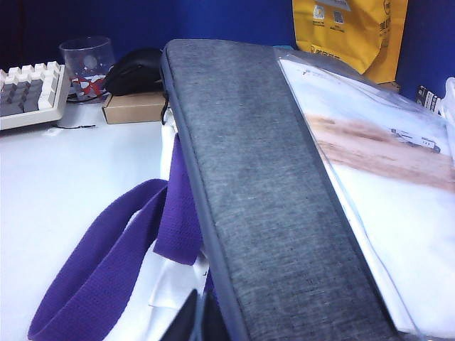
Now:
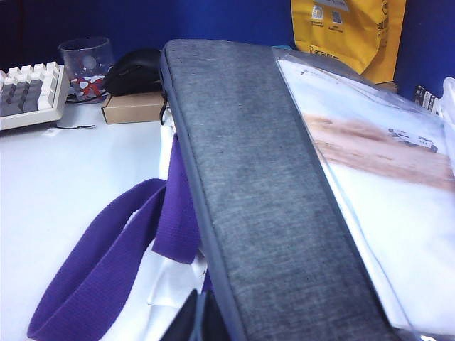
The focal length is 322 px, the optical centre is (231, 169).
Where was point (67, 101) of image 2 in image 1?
[68, 100]
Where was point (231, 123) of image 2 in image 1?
[232, 124]
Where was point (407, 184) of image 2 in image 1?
[410, 185]
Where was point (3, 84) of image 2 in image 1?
[4, 84]
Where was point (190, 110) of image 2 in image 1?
[191, 110]
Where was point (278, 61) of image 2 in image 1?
[280, 61]
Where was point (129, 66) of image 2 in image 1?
[129, 66]
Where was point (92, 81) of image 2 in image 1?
[92, 81]
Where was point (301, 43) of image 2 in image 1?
[302, 43]
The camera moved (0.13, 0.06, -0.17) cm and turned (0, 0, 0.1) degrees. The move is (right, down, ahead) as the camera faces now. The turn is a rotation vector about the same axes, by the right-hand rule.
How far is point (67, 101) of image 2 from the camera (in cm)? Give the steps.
In image 1: (68, 100)
Lens distortion: small
With the camera's turn undone = (68, 100) rotated by (0, 0, -0.1) degrees = (68, 100)
Shift in x = 68 - 67 = 1 px, too small to triangulate
Depth by eye ≈ 56.0 cm
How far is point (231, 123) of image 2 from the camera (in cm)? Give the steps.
In image 1: (232, 124)
Lens distortion: small
With the camera's turn undone = (232, 124) rotated by (0, 0, -0.1) degrees = (232, 124)
Shift in x = 232 - 231 = 1 px, too small to triangulate
Depth by eye ≈ 25.9 cm
